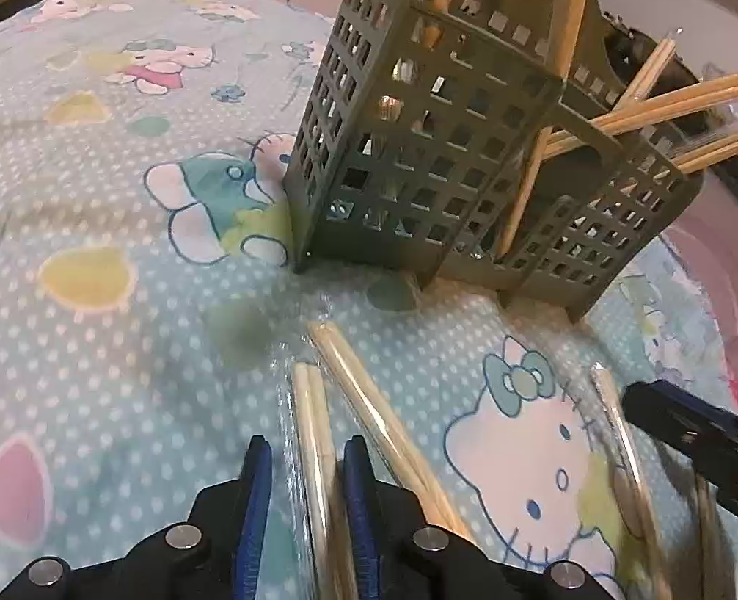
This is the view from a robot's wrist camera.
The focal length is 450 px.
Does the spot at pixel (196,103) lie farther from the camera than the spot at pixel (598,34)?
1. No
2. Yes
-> 2. Yes
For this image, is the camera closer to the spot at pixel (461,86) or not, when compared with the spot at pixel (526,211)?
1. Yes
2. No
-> 1. Yes
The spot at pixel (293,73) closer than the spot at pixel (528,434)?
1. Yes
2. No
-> 2. No
